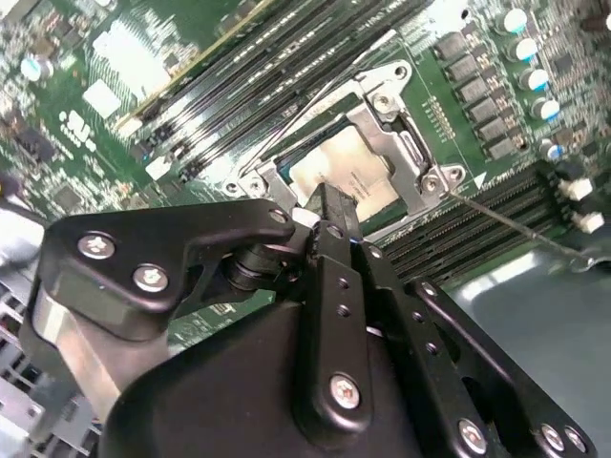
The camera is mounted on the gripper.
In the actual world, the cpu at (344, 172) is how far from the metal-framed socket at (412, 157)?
My estimate is 3.2 centimeters.

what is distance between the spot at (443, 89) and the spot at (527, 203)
My estimate is 7.5 centimeters.

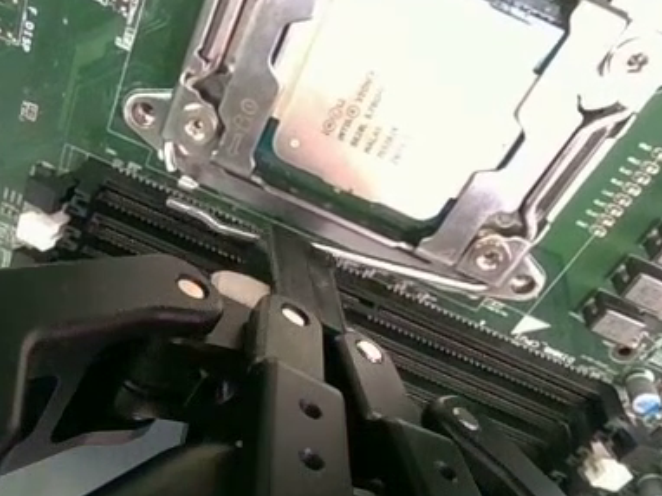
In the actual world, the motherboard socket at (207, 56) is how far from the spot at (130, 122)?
My estimate is 2.6 centimeters.

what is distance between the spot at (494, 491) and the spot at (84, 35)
My estimate is 12.1 centimeters.

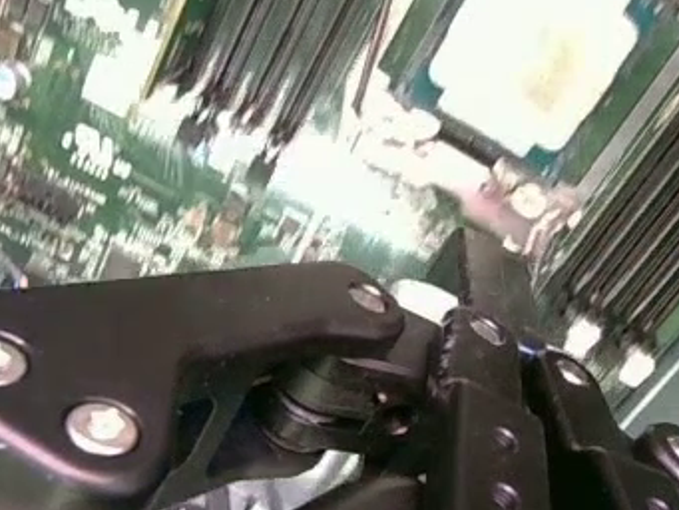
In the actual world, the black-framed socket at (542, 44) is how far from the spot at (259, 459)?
My estimate is 14.3 centimeters.

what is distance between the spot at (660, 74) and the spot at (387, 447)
My estimate is 14.7 centimeters.

